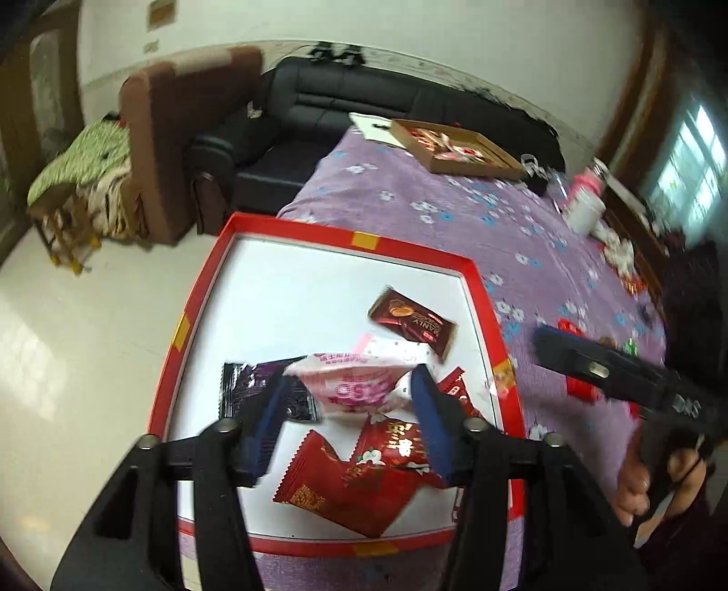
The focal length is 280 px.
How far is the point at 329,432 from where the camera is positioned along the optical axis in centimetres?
16.9

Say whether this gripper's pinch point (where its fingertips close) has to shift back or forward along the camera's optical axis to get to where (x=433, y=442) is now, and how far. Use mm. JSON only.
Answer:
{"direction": "back", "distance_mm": 53}

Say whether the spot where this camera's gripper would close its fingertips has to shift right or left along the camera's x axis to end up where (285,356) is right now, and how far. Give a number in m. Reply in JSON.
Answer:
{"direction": "left", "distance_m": 0.047}

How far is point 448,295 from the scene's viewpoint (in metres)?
0.280

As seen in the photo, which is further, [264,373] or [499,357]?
[499,357]

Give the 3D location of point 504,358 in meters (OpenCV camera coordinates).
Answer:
(0.135, 0.053, 0.214)

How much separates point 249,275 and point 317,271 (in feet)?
0.205

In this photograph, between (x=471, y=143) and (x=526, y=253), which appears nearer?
(x=526, y=253)

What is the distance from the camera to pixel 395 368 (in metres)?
0.115

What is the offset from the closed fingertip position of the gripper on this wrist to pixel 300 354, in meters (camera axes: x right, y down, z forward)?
(-0.036, 0.008, 0.072)

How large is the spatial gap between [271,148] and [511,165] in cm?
112.5

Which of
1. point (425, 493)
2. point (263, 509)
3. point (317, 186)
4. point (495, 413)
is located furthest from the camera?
point (317, 186)

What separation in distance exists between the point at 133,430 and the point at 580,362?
3.937ft

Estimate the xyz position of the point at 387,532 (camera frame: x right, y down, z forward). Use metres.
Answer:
(0.024, 0.153, 0.134)

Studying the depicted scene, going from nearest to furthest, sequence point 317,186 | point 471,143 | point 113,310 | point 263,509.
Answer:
point 263,509 → point 317,186 → point 471,143 → point 113,310

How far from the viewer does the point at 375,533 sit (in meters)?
0.126

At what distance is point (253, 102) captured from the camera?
124.9 cm

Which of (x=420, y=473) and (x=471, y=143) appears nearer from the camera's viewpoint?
(x=420, y=473)

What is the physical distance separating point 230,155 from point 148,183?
410 millimetres

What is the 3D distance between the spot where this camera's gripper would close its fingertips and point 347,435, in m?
0.069

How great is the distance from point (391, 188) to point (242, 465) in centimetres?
41.3

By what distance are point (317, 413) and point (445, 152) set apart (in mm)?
558

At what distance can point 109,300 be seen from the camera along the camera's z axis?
0.999 meters

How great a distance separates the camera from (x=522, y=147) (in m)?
1.268

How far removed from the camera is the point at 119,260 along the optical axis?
113.9cm

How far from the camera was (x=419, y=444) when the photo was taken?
14.8 centimetres

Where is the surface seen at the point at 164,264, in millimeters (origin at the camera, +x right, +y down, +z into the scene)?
(-936, -165, 1190)
